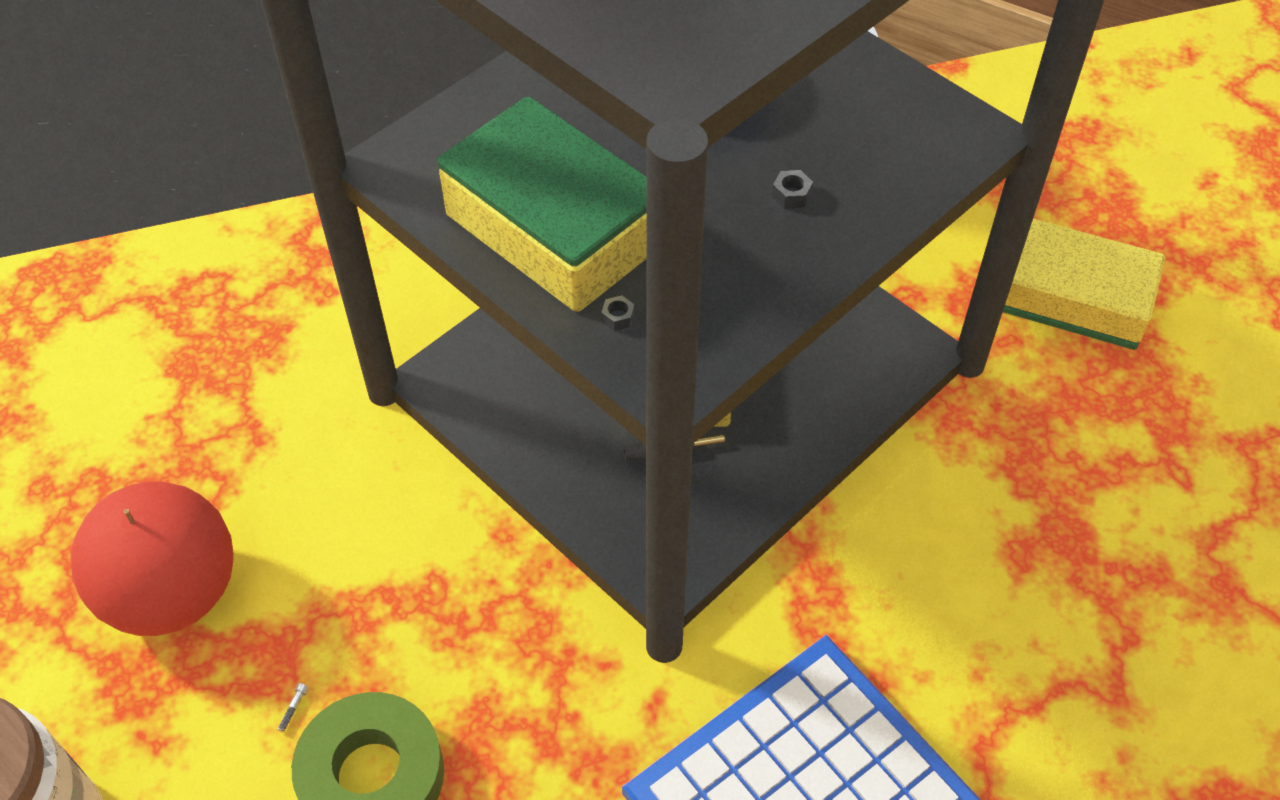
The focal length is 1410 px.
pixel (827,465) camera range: 77.2 cm
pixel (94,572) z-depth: 68.0 cm
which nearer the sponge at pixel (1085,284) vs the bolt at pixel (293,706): the bolt
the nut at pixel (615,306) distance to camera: 61.4 cm
